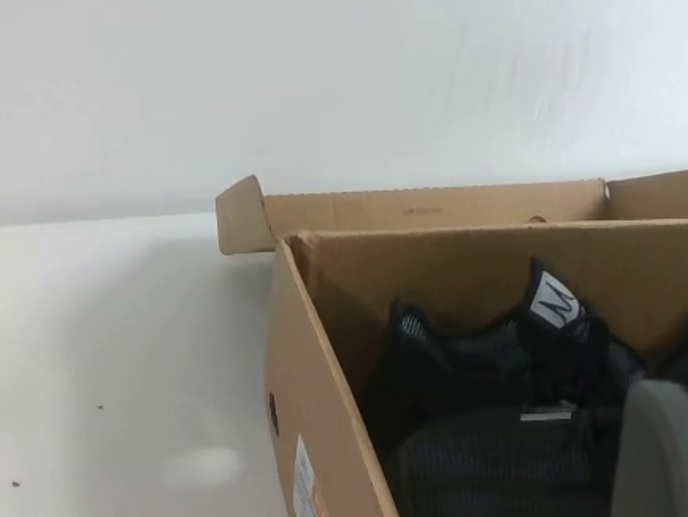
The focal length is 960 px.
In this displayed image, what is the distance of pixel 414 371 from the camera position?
1.639 ft

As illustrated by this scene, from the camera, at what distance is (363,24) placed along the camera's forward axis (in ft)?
2.338

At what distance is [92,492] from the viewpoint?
51.3 cm

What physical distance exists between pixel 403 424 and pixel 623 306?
0.176 m

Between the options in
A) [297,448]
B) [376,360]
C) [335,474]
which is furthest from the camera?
[376,360]

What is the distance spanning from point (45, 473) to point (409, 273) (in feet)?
0.746

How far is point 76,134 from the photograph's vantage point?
70.6 cm

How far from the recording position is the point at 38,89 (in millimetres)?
675

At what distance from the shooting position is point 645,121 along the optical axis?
2.783 ft

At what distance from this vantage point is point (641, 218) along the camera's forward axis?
2.340ft

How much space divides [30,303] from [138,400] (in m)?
0.126

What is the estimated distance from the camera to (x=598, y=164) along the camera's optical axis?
2.823 feet

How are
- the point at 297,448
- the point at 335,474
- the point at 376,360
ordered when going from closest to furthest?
the point at 335,474, the point at 297,448, the point at 376,360

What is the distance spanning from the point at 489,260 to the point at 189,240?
0.276 m

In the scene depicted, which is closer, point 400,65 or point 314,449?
point 314,449

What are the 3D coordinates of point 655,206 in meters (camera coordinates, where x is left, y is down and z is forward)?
(-0.224, -0.037, 0.698)

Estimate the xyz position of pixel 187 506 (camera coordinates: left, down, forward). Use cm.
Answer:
(8.3, 13.2, 51.2)

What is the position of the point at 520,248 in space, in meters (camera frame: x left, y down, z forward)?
(-0.103, -0.006, 0.559)

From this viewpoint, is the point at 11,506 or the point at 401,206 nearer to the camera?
the point at 11,506

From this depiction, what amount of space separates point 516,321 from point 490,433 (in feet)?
0.256

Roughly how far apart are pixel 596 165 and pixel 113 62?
0.432 metres

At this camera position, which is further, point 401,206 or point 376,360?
point 401,206

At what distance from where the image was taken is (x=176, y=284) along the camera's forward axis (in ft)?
2.256
